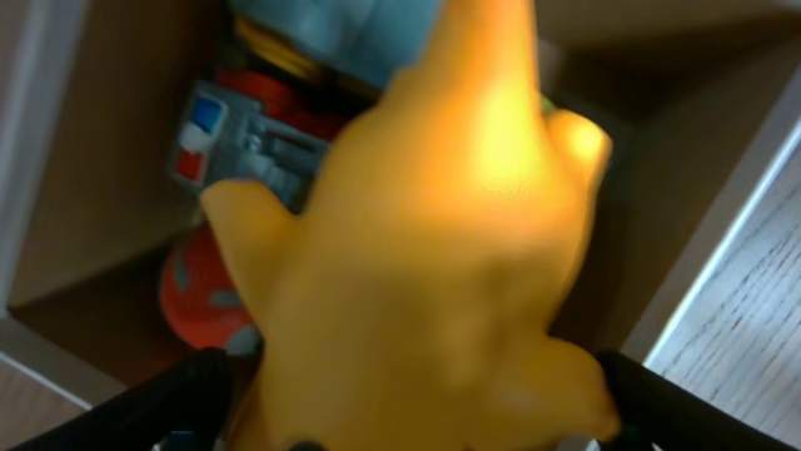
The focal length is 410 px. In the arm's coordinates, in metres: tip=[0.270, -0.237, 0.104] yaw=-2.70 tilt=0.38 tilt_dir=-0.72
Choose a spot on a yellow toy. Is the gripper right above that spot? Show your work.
Yellow toy: at (404, 286)
Where the gripper would land: (399, 369)
Error right in the image ≈ 0.003 m
Error up in the image ≈ 0.025 m
Image right, in the arm's axes = (cos(yaw), sin(yaw)) = (cos(-2.70), sin(-2.70)) = (-0.904, -0.427)
Image up, in the arm's axes = (-sin(yaw), cos(yaw)) = (0.427, -0.904)
Move = error right · image right + error up · image up = 0.003 · (-0.904, -0.427) + 0.025 · (0.427, -0.904) = (0.008, -0.024) m
New position = tip + move = (0.270, -0.237) + (0.008, -0.024) = (0.278, -0.261) m
Length of the move = √(0.008² + (-0.024)²) = 0.025 m
Lined up (within 0.02 m)? 0.025 ≥ 0.02, so no
